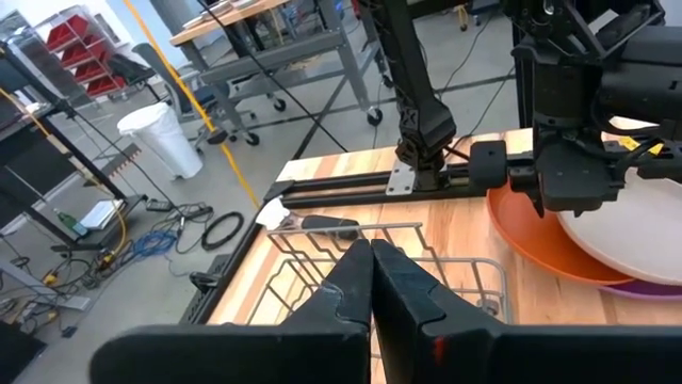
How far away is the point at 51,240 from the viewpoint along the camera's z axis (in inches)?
109.68

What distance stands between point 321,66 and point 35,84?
72.25 inches

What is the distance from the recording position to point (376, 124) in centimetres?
245.1

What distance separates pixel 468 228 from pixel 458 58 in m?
2.66

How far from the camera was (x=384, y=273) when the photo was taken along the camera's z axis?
0.279 feet

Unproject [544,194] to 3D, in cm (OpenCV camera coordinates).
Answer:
(18.0, 0.0, 30.8)

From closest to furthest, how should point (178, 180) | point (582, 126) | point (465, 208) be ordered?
point (582, 126) < point (465, 208) < point (178, 180)

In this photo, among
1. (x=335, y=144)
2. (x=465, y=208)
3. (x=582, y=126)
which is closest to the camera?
(x=582, y=126)

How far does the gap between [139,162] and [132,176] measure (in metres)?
0.22

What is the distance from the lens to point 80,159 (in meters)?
2.48

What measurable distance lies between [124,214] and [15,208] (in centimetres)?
62.4

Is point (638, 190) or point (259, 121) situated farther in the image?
point (259, 121)

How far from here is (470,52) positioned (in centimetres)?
278.6

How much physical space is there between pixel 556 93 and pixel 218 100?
2.82 meters

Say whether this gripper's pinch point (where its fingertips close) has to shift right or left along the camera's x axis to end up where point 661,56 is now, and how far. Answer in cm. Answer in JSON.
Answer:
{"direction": "right", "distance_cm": 21.2}

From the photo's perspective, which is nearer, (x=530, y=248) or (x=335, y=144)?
(x=530, y=248)

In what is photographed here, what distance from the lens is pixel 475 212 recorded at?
57.2 centimetres

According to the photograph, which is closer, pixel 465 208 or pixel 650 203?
pixel 650 203

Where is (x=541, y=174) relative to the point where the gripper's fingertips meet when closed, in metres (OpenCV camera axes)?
(0.172, -0.038, 0.206)

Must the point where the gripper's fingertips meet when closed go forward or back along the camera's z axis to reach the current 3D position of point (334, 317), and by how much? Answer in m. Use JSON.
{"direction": "back", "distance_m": 0.049}

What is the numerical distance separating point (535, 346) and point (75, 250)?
10.400ft

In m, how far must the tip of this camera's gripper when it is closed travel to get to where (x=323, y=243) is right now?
0.55

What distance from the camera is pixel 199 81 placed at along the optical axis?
286.2 cm

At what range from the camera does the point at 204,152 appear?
333.8 centimetres

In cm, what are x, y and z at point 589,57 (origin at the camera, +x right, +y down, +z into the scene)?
(18.6, -10.4, 25.8)

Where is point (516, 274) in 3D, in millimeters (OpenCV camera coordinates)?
(234, 108, 465)

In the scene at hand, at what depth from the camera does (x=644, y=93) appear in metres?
0.25
